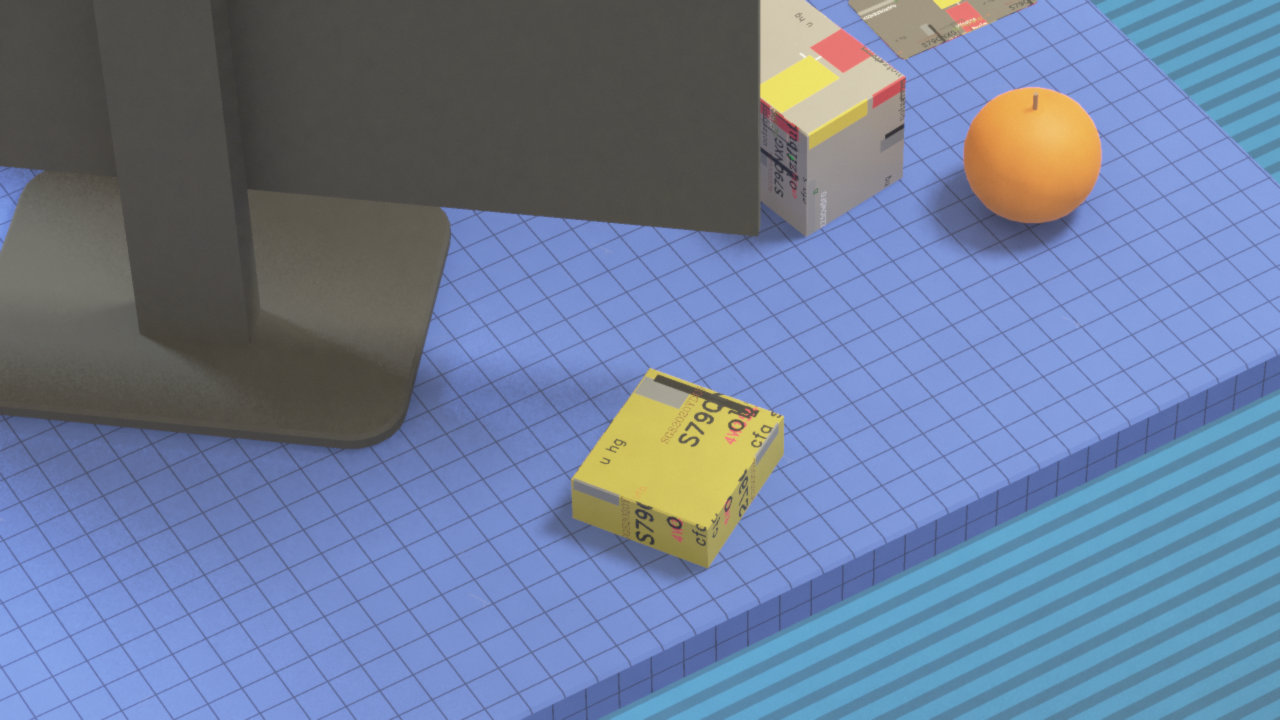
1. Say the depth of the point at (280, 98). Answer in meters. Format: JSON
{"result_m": 2.15}
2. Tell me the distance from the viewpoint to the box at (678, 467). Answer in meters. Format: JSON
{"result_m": 2.15}
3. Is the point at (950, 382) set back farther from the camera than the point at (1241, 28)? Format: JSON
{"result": false}
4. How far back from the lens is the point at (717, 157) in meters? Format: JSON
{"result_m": 2.13}
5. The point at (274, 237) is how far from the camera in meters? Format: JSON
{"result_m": 2.28}
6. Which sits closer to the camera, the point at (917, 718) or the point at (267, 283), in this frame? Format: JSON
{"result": "point at (267, 283)"}
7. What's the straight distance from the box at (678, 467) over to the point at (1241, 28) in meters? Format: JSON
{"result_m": 1.49}
